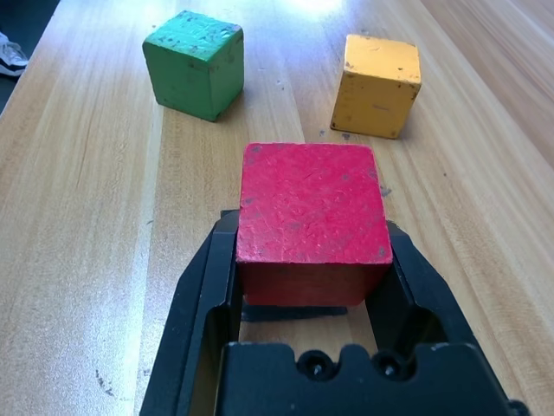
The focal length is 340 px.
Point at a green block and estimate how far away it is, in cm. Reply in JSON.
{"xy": [195, 52], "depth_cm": 17.3}
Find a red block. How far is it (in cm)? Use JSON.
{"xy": [314, 243], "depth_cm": 9.3}
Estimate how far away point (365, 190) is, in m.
0.103
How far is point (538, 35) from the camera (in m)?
0.284
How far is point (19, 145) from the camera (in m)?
0.182
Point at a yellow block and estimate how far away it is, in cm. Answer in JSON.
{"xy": [379, 87], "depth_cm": 17.7}
